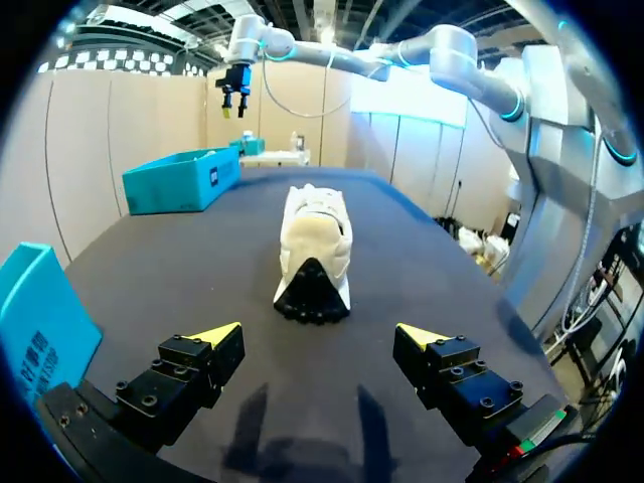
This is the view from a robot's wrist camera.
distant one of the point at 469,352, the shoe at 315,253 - The shoe at 315,253.
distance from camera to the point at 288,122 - 2093mm.
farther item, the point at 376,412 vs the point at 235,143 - The point at 235,143.
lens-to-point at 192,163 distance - 426mm.
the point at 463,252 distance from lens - 404mm.
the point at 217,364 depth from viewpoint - 76mm.
